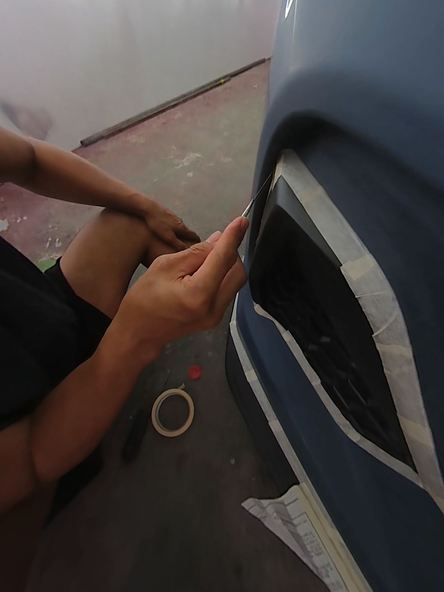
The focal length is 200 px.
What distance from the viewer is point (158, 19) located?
1338 mm

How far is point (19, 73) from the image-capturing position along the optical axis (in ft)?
3.215

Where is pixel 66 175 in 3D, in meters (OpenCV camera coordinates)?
(-0.273, -0.212, 0.356)

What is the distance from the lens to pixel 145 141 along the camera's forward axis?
4.318ft

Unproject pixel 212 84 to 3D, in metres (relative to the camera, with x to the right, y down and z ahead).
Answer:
(-0.082, -1.896, 1.824)

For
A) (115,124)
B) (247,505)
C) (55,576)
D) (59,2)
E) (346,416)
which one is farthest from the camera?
(115,124)

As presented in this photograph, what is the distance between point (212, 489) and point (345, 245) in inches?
20.28

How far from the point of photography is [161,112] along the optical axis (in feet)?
4.946

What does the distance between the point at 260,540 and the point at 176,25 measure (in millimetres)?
2570

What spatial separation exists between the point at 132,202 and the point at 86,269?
17.0 cm

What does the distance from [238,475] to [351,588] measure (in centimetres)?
21.4

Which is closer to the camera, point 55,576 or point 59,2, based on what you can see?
point 55,576

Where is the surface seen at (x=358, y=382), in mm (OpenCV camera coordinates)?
(155, 98, 232)

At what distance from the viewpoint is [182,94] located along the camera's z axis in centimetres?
163.6

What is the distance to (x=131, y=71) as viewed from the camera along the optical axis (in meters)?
1.363

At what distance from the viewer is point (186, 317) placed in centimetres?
16.5

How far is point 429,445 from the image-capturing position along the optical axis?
11.9 centimetres

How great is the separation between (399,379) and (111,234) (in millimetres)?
494

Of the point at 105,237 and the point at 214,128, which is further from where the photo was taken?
the point at 214,128

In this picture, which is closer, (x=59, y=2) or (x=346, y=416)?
(x=346, y=416)

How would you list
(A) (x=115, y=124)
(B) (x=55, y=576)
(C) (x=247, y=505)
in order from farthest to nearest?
(A) (x=115, y=124), (B) (x=55, y=576), (C) (x=247, y=505)

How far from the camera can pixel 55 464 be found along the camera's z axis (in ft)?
0.707

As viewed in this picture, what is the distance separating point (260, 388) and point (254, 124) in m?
1.644
